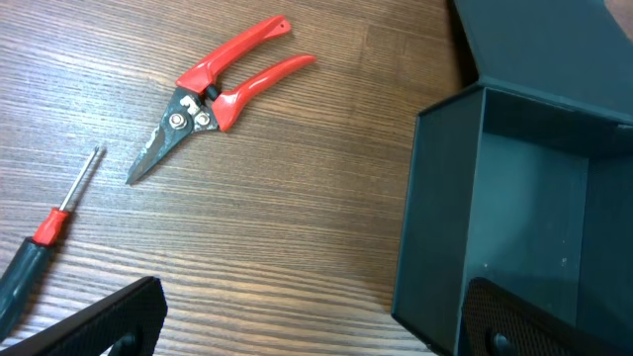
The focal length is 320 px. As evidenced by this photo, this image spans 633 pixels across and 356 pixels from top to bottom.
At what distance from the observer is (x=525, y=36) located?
0.26 metres

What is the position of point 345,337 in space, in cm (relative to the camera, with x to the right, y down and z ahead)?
(2.4, 13.1, 26.5)

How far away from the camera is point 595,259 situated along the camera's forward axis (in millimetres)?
302

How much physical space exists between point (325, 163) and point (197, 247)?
0.397ft

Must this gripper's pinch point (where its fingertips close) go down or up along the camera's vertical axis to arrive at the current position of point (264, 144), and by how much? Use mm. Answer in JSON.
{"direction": "up", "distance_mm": 61}

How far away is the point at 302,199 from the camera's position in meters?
0.26

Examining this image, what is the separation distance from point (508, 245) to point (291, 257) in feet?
0.68

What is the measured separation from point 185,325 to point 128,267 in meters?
0.06

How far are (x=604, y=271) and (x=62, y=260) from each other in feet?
1.48

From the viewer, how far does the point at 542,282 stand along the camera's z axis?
1.003 ft

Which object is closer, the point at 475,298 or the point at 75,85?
the point at 475,298

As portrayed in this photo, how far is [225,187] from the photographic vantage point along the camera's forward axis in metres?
0.25

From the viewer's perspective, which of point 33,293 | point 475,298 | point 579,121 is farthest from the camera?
point 579,121

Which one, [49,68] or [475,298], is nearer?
[475,298]

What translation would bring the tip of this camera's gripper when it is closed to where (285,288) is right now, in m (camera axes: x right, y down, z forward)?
(-0.024, 0.054, 0.161)

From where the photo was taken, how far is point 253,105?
0.850 ft

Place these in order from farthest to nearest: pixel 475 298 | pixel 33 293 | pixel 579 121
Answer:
pixel 579 121 > pixel 33 293 > pixel 475 298

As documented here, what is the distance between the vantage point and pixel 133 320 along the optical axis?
0.08 metres

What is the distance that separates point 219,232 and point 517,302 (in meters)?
0.21

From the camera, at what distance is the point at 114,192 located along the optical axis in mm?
234

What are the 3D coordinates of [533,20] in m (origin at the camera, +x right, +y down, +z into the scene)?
(0.188, -0.138, 0.276)

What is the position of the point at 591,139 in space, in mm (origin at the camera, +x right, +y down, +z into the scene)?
(239, -34, 276)

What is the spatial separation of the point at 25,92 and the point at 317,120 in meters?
0.21

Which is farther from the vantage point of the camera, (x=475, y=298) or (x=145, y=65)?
(x=145, y=65)

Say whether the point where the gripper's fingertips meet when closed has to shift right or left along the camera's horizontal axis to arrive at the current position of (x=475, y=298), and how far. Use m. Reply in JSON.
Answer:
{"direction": "right", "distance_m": 0.046}

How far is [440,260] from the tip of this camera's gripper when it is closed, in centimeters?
15.7

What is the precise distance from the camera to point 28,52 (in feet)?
0.75
